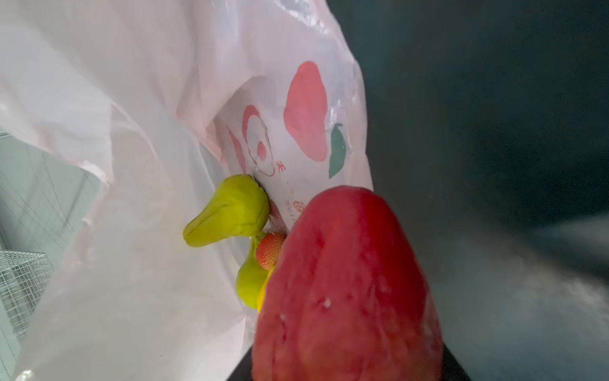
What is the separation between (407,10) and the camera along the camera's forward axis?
97 millimetres

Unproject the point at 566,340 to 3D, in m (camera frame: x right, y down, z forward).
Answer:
(0.089, 0.048, 0.083)

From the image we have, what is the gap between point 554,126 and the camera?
68mm

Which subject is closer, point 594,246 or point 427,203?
point 594,246

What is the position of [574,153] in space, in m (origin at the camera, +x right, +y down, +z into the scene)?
(0.073, -0.009, 0.066)

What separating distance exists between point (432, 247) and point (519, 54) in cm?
8.1

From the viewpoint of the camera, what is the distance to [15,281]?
2.088ft

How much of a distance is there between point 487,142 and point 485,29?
32 mm

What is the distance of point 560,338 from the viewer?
8.5 cm

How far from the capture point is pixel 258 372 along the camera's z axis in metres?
0.07

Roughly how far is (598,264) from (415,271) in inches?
2.08

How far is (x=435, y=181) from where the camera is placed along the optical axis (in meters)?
0.11

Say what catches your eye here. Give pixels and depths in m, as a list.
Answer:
- strawberry (345,320): 0.067 m

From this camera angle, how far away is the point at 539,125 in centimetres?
7.2

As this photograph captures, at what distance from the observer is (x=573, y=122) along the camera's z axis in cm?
6.5

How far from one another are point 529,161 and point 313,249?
0.228 ft

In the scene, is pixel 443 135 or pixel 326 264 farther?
pixel 443 135

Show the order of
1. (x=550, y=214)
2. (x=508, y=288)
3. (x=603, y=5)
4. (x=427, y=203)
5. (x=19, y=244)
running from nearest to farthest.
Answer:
(x=603, y=5) < (x=550, y=214) < (x=508, y=288) < (x=427, y=203) < (x=19, y=244)
